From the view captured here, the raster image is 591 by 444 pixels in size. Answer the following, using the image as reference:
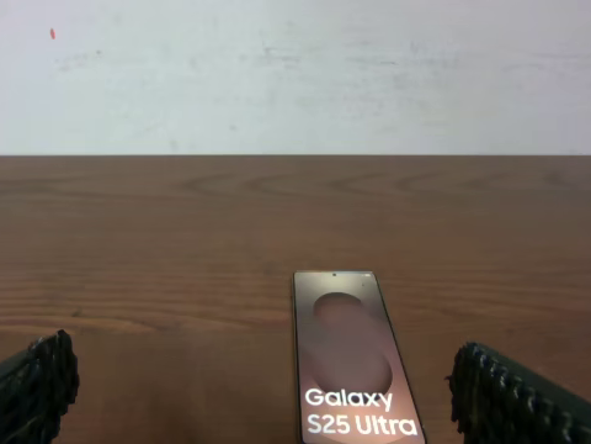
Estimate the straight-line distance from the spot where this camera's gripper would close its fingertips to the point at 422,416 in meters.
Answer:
0.22

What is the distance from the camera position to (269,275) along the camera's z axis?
0.38m

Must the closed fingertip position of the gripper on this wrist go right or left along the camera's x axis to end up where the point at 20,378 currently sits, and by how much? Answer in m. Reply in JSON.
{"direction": "left", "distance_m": 0.046}

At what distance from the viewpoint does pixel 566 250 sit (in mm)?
451

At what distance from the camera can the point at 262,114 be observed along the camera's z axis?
579 mm

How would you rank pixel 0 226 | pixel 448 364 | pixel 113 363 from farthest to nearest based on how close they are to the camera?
pixel 0 226 > pixel 448 364 > pixel 113 363

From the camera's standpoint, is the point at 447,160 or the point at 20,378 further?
the point at 447,160

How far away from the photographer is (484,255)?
0.43 metres

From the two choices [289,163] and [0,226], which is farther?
[289,163]

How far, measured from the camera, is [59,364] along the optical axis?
90 mm

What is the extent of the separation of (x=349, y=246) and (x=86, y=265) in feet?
0.86

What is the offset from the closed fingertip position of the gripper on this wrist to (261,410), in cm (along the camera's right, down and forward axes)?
(-1.4, 9.0, 16.7)

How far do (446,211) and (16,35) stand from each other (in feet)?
1.90

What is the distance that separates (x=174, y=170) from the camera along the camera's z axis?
0.55 metres

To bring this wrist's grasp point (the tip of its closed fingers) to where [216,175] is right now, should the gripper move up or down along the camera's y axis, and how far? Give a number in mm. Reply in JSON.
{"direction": "up", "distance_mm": 97}

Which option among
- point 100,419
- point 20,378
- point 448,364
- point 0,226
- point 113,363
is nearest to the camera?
point 20,378

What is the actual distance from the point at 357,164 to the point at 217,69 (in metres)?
0.24

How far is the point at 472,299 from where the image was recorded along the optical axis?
37.3cm

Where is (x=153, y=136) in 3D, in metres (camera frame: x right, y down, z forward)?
(-0.207, -0.125, 0.568)

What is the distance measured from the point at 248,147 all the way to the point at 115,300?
0.33 m

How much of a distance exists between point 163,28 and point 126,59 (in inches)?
2.52

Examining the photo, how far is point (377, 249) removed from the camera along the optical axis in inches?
16.82

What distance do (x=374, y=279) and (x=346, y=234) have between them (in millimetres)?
86

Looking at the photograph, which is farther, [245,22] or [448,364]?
[245,22]

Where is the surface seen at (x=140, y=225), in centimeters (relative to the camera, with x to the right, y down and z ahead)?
(-17.1, 0.3, 43.1)

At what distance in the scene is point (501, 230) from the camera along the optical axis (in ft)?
1.57

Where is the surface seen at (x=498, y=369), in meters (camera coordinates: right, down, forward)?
(0.041, 0.030, 0.084)
